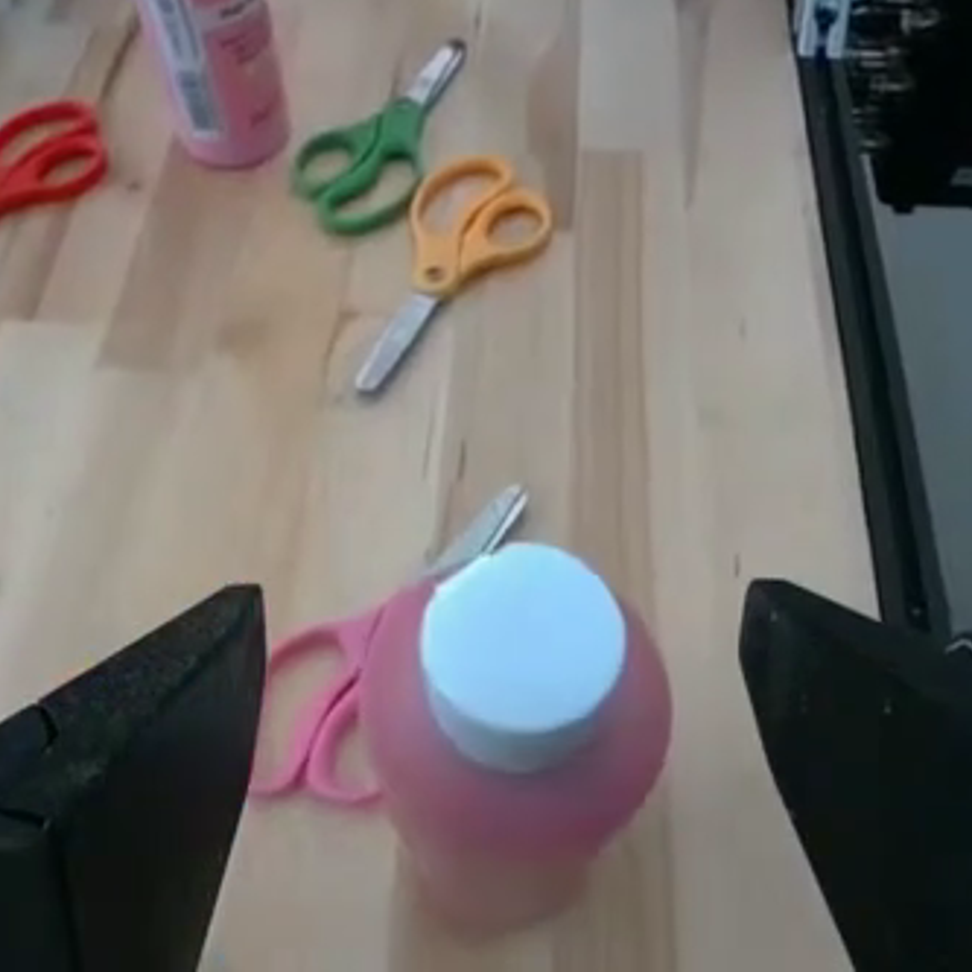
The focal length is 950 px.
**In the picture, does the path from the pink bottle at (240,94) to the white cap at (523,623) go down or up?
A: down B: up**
A

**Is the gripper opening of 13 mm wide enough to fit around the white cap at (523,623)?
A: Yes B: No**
B

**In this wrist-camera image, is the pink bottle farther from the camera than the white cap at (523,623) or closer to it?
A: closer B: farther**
B

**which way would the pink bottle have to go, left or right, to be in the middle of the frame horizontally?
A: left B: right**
B

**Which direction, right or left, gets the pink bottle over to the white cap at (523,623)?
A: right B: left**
A

